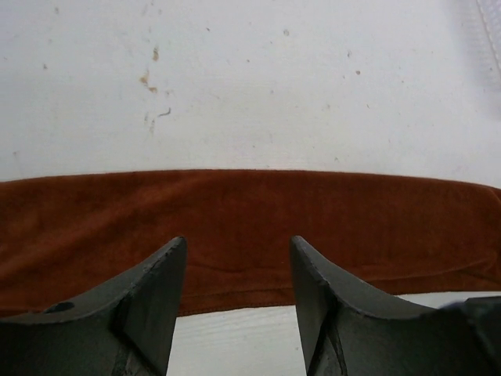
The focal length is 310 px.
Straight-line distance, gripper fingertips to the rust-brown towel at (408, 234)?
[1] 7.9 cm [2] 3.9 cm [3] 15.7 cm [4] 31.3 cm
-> [4] 31.3 cm
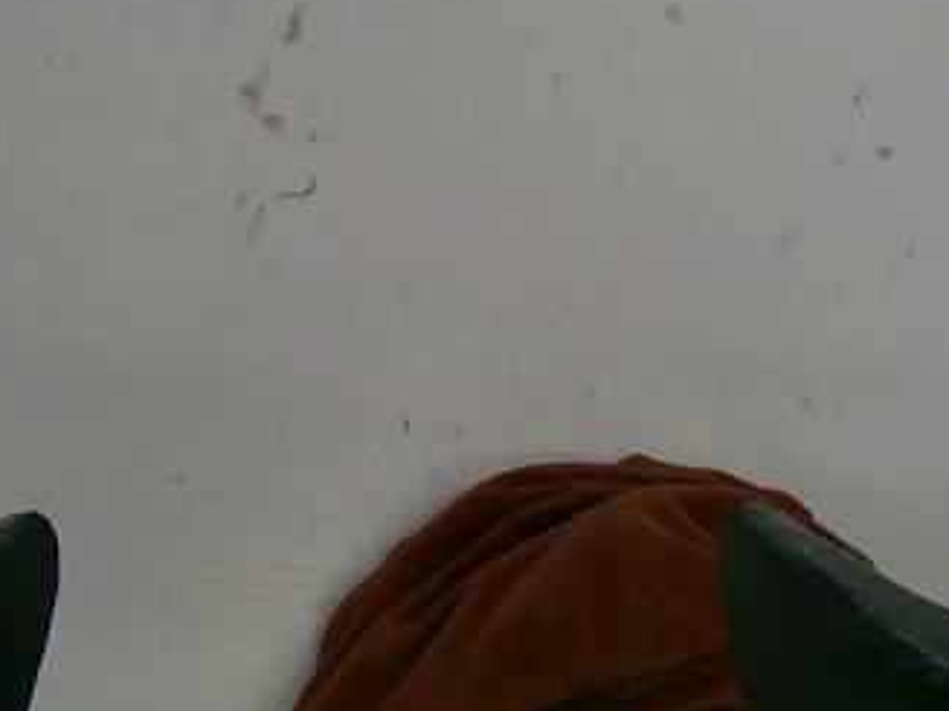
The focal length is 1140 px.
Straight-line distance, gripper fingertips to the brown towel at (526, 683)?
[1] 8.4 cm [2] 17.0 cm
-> [2] 17.0 cm
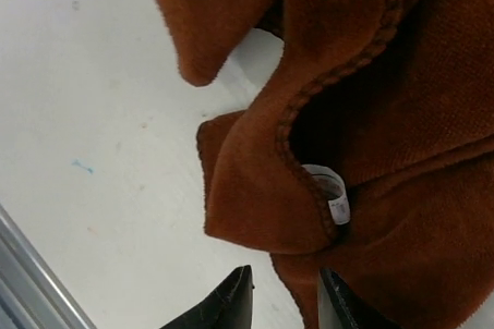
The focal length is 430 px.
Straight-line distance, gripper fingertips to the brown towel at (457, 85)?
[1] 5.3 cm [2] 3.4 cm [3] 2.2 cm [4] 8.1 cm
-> [4] 8.1 cm
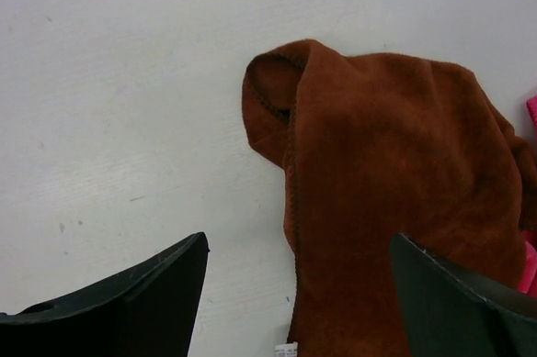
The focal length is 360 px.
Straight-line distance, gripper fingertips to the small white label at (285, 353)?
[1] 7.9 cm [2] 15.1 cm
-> [2] 15.1 cm
